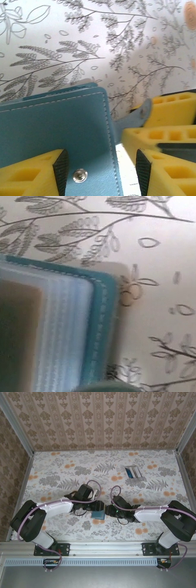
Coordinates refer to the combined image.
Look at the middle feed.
The z-distance from the camera to the spot at (91,312) is 10.2 centimeters.
Of the spot at (87,230) and the spot at (33,280), the more distant from the viewpoint is the spot at (87,230).
As the crow flies, the spot at (87,230) to the spot at (122,240) is 1.5 centimeters.
In camera coordinates, the spot at (122,240) has a depth of 10.9 centimeters.
The vector from the spot at (112,352) to the spot at (173,202) has a length of 5.0 centimeters.
The camera is separated from the spot at (70,345) by 9.9 centimeters.
Measured from the camera, the spot at (112,352) is 11.1 centimeters away.
